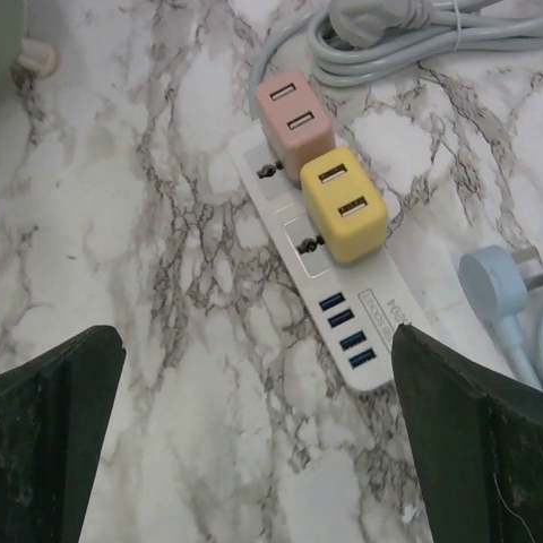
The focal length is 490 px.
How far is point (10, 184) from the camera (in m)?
0.33
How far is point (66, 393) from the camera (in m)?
0.11
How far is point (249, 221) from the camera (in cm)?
29.6
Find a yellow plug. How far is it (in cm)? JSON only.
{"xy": [343, 198], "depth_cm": 20.9}
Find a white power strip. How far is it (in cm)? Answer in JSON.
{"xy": [359, 300], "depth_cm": 24.1}
